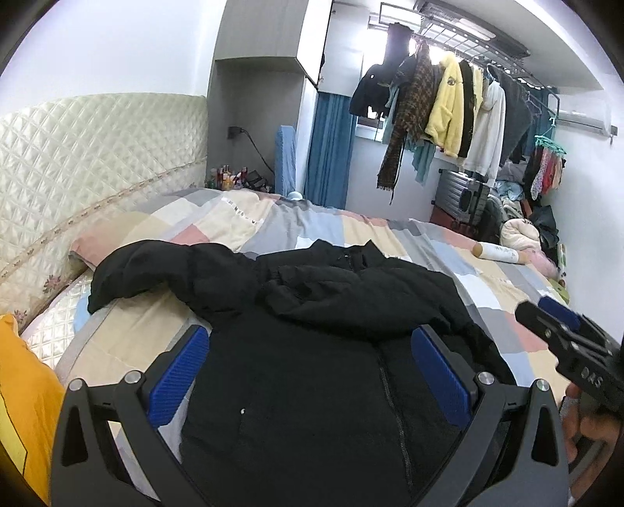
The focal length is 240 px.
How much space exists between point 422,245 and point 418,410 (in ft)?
2.254

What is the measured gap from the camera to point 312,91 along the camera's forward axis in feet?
4.750

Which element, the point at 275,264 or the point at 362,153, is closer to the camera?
the point at 275,264

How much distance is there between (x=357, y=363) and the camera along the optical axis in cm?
34.3

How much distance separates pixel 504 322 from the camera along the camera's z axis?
0.502m

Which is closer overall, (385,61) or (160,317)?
(160,317)

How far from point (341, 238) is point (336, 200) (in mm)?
1523

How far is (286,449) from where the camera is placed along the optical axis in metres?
0.215

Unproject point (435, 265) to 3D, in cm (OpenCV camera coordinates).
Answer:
(42.4, 2.9, 72.6)

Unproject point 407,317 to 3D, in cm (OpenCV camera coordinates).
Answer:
(16.9, 10.5, 38.2)

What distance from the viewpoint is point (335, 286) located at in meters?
0.411

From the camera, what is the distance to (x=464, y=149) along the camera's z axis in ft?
3.475

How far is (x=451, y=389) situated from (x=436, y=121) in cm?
144.6

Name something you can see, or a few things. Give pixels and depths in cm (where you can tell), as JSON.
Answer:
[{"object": "suitcase", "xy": [464, 194], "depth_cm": 163.9}, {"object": "quilted cream headboard", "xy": [89, 164]}, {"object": "yellow cloth", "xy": [23, 390]}, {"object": "large black padded jacket", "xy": [312, 351], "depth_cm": 35.6}, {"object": "patchwork bedspread", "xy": [390, 234], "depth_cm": 88.6}]

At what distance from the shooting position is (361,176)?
7.234 feet

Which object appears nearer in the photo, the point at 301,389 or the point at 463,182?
the point at 301,389

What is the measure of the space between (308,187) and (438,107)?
4.587 feet

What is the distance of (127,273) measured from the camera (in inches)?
13.18
